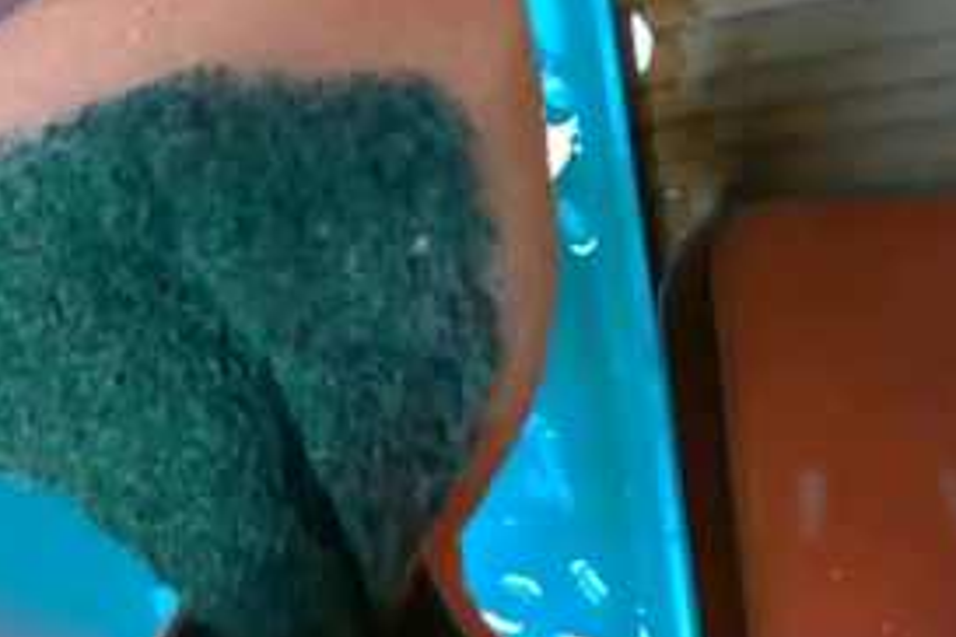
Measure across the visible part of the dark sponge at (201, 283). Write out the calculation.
True size ~ 3.2 cm
Opposite edges: (62, 492), (338, 78)
Size in pixels = sqrt((338 - 62)**2 + (492 - 78)**2) = 498 px
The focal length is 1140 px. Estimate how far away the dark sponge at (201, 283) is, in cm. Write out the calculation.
Depth = focal length * true size / size in pixels = 1140 * 3.2 / 498 = 7.3 cm
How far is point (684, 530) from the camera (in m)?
0.28
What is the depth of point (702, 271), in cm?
27.1
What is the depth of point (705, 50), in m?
0.27
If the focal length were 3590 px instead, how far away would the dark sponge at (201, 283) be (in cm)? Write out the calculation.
Depth = focal length * true size / size in pixels = 3590 * 3.2 / 498 = 23.1 cm
